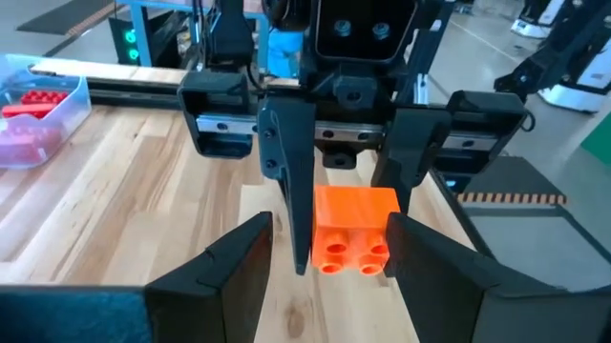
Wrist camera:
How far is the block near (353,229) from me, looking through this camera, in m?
0.117 metres or so.

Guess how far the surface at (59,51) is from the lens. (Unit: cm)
232.8 centimetres.

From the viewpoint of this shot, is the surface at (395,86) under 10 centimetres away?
No.

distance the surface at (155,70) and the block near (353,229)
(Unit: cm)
71.9 centimetres

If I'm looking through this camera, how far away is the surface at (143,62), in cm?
It's roughly 154.1 centimetres from the lens.

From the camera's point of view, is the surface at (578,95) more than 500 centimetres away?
No.

